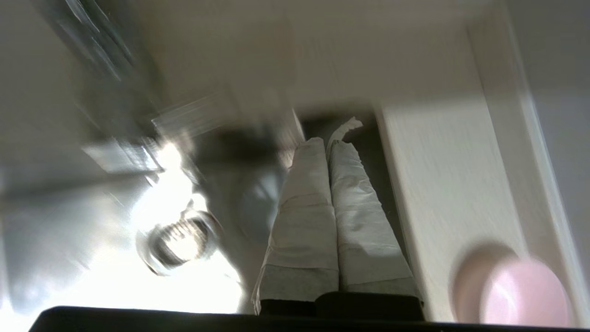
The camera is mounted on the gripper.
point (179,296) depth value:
44.7cm
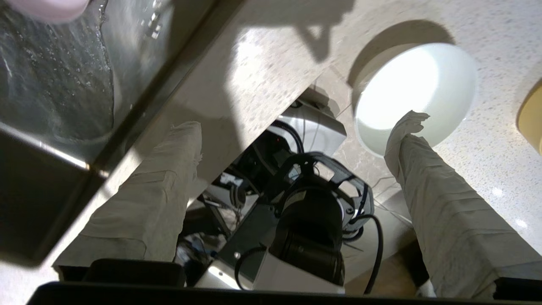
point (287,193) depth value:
42.4cm
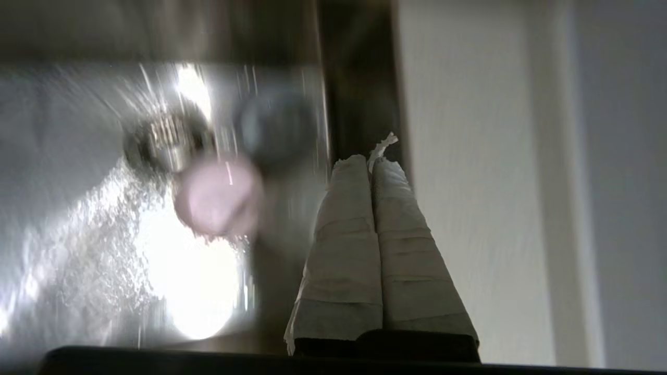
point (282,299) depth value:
49.0cm
